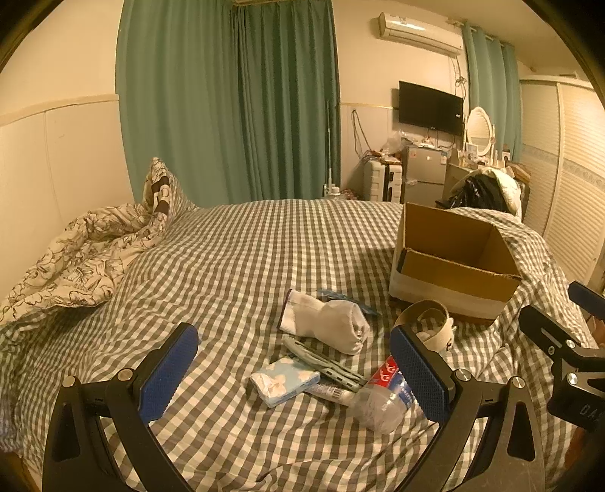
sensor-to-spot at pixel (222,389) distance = 0.228 meters.
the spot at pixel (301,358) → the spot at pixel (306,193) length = 2.164 meters.
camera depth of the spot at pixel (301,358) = 0.269 meters.
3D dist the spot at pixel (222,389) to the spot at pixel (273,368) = 0.069 meters.
